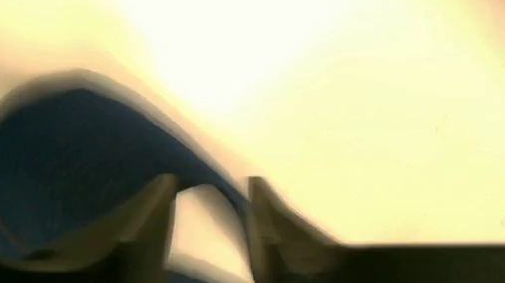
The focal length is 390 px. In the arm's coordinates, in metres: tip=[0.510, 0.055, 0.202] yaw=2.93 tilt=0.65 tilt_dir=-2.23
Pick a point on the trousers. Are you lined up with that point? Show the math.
Trousers: at (63, 156)
Going straight down, the gripper lands at: (146, 93)
Error right in the picture ≈ -0.071 m
Error up in the picture ≈ -0.047 m
Picture right, in the arm's axes = (cos(yaw), sin(yaw)) = (cos(2.93), sin(2.93)) = (-0.978, 0.210)
Picture up, in the arm's axes = (-sin(yaw), cos(yaw)) = (-0.210, -0.978)
Move = error right · picture right + error up · picture up = -0.071 · (-0.978, 0.210) + (-0.047) · (-0.210, -0.978) = (0.079, 0.031) m
Target = tip + move = (0.510, 0.055) + (0.079, 0.031) = (0.589, 0.086) m
Length of the move = √(0.079² + 0.031²) = 0.085 m
Lined up (within 0.02 m)? 0.085 ≥ 0.02, so no
